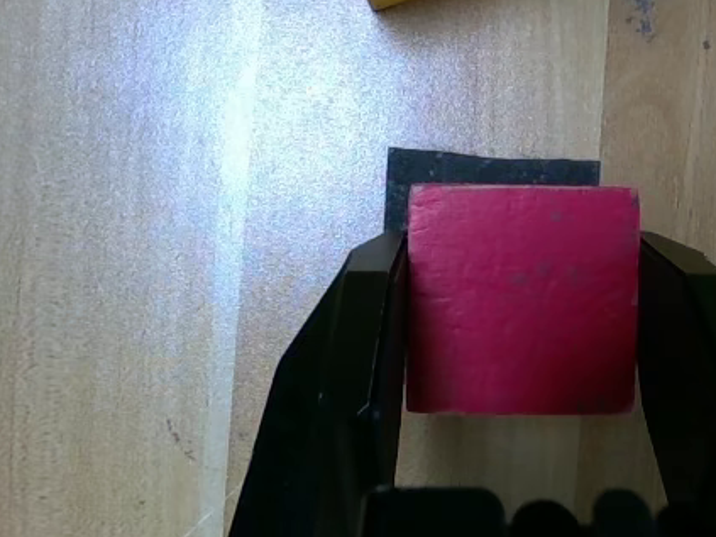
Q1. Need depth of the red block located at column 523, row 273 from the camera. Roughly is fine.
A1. 12 cm

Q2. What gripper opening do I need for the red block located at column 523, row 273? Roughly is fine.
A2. 4 cm

